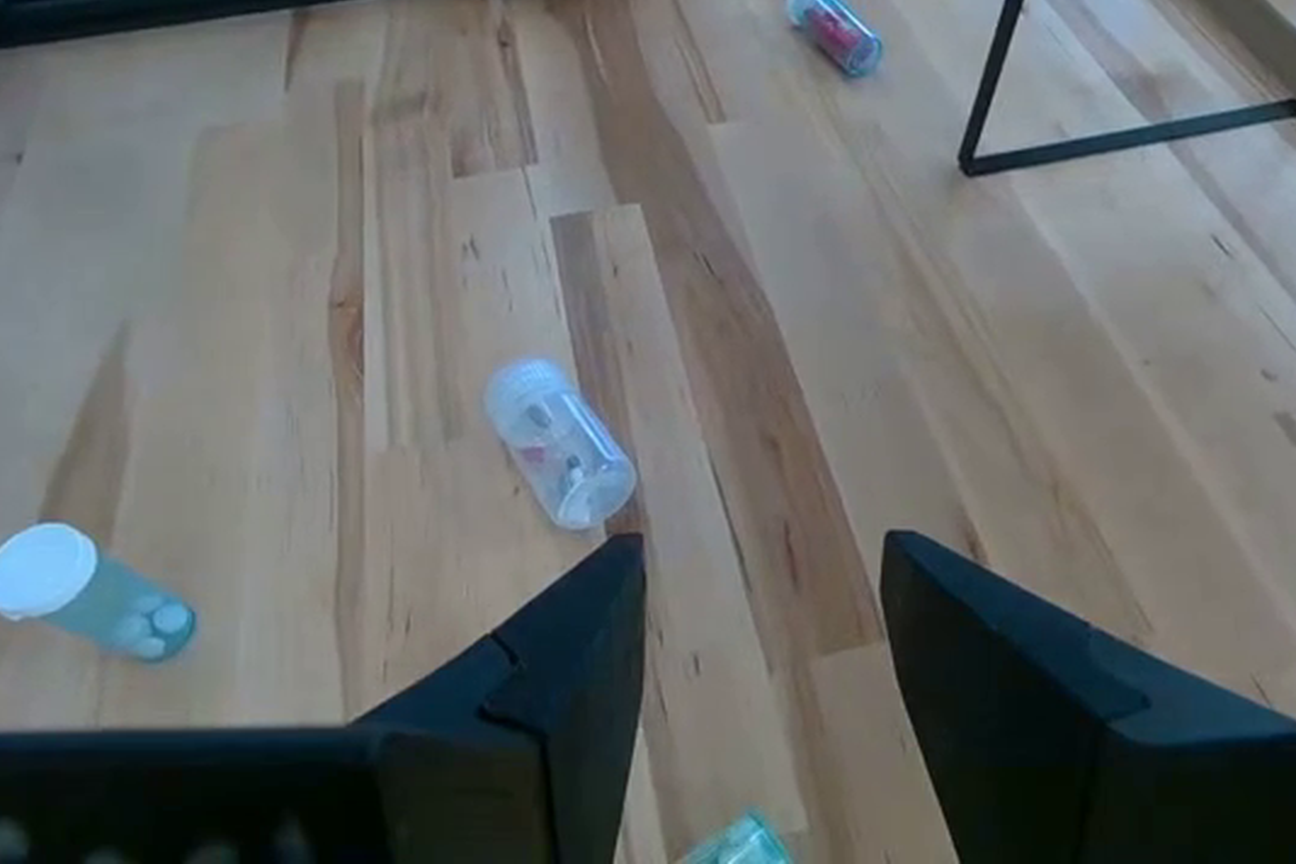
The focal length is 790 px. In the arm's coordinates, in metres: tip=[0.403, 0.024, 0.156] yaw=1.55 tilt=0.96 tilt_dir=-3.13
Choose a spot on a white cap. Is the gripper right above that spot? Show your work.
White cap: pixel (42, 564)
Where the gripper would land: (758, 781)
Offset right in the picture ≈ -0.203 m
Offset up in the picture ≈ 0.046 m
Picture right, in the arm's axes = (cos(yaw), sin(yaw)) = (cos(1.55), sin(1.55)) = (0.021, 1.000)
Picture up, in the arm's axes = (-sin(yaw), cos(yaw)) = (-1.000, 0.021)
Move = offset right × picture right + offset up × picture up = -0.203 × (0.021, 1.000) + 0.046 × (-1.000, 0.021) = (-0.050, -0.202) m
Target = tip + move = (0.403, 0.024) + (-0.050, -0.202) = (0.353, -0.178) m
Distance to move = √((-0.050)² + (-0.202)²) = 0.208 m
Lined up (within 0.02 m)? 0.208 ≥ 0.02, so no
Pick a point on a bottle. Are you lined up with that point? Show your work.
Bottle: pixel (576, 467)
Where the gripper would land: (758, 781)
Offset right in the picture ≈ -0.062 m
Offset up in the picture ≈ 0.101 m
Picture right, in the arm's axes = (cos(yaw), sin(yaw)) = (cos(1.55), sin(1.55)) = (0.021, 1.000)
Picture up, in the arm's axes = (-sin(yaw), cos(yaw)) = (-1.000, 0.021)
Move = offset right × picture right + offset up × picture up = -0.062 × (0.021, 1.000) + 0.101 × (-1.000, 0.021) = (-0.102, -0.060) m
Target = tip + move = (0.403, 0.024) + (-0.102, -0.060) = (0.301, -0.036) m
Distance to move = √((-0.102)² + (-0.060)²) = 0.118 m
Lined up (within 0.02 m)? 0.118 ≥ 0.02, so no
